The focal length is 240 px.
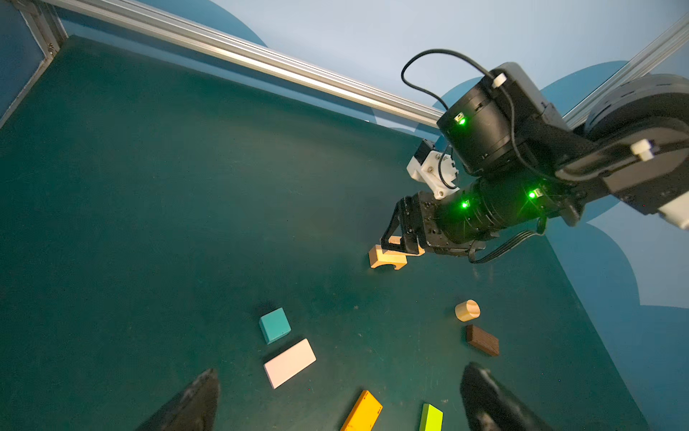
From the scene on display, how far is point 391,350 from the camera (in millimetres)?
371

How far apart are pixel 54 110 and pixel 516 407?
577mm

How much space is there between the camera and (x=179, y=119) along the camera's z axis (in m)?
0.412

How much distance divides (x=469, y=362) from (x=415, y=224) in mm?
286

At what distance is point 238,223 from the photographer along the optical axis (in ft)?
1.211

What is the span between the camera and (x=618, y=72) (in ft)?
1.982

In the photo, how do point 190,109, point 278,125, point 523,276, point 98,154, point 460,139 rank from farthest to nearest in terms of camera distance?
point 523,276 → point 278,125 → point 190,109 → point 98,154 → point 460,139

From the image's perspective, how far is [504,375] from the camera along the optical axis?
427 millimetres

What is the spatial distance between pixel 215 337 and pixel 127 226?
0.179 meters

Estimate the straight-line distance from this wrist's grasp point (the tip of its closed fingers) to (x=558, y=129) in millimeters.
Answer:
212

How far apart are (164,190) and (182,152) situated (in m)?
0.073

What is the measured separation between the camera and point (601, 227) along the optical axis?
61.0 centimetres

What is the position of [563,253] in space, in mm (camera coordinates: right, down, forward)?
(628, 39, 671)

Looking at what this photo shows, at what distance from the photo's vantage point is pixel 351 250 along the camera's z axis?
423 mm

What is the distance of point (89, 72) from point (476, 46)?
0.724 m

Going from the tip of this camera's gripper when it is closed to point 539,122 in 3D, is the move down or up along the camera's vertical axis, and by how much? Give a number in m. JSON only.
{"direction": "up", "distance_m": 0.130}

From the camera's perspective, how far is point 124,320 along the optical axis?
10.69 inches

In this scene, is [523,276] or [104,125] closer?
[104,125]

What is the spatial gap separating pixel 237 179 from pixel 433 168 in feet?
1.005

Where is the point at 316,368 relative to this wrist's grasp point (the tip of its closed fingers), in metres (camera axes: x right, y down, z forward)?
(-0.030, 0.112, 0.228)

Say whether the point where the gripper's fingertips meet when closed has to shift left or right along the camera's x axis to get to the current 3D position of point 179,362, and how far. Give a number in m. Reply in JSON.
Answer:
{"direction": "left", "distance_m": 0.181}

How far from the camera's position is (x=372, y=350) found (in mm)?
360

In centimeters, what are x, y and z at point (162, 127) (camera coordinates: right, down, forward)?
(-28.9, -16.8, 39.3)

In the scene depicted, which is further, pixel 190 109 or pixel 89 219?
pixel 190 109

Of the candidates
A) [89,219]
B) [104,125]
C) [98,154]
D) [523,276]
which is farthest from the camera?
[523,276]

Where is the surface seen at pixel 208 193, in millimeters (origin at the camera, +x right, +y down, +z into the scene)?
(-203, -64, 372)

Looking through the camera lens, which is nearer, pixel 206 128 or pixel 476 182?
pixel 476 182
